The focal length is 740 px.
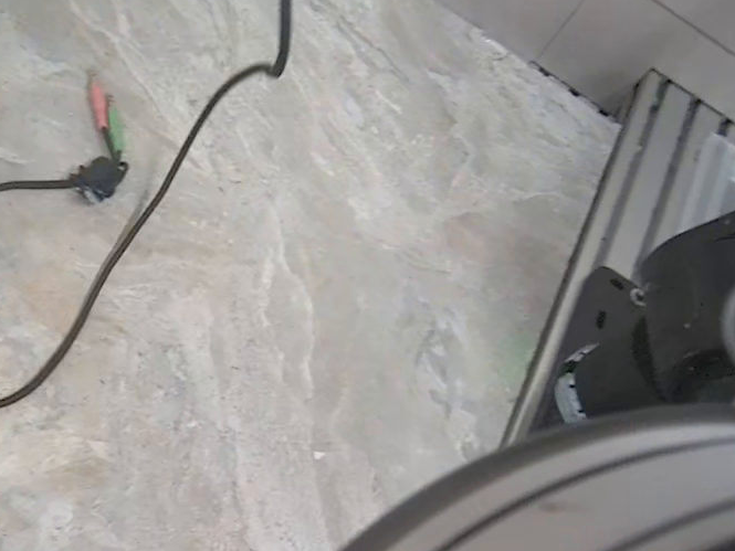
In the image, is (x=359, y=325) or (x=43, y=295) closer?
(x=43, y=295)

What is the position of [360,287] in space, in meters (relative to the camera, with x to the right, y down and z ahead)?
(-0.008, 0.011, 0.524)

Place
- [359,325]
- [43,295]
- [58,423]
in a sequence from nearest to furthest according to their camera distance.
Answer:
[58,423] → [43,295] → [359,325]

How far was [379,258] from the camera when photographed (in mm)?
543

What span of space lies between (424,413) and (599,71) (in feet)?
1.282

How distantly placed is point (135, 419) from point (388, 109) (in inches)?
12.25

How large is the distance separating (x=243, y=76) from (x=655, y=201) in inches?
13.04

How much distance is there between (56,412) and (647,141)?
0.519 meters

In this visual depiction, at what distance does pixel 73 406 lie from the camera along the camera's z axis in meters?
0.395

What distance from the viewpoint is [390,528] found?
74 millimetres

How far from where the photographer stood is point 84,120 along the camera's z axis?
494 mm

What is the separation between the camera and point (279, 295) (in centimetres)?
49.3

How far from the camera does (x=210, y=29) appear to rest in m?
0.579

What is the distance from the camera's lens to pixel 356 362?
493 millimetres

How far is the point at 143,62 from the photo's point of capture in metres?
0.538

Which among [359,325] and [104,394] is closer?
[104,394]

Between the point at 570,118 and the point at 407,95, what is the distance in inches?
5.66

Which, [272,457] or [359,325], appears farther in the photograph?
[359,325]

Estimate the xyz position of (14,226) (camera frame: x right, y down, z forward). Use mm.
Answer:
(-215, -31, 434)

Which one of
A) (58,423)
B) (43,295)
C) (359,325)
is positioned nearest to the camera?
(58,423)

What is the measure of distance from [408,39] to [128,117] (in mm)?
246

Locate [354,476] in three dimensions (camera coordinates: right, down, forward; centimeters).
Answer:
(-0.8, 11.5, 45.3)

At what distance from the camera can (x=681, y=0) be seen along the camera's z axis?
0.716 m
